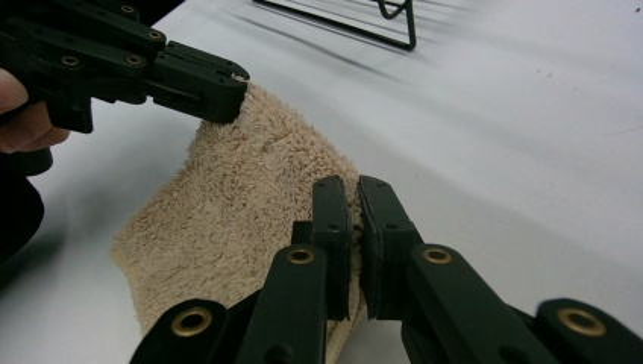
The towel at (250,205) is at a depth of 15.8cm.
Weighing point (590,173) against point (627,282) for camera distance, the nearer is point (627,282).
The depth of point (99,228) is 22.2cm.
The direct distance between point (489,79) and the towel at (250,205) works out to 15.0cm.
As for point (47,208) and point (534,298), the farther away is point (47,208).
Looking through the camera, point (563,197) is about 14.1cm away.
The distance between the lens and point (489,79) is 18.7cm.
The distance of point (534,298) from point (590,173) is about 6.3cm.
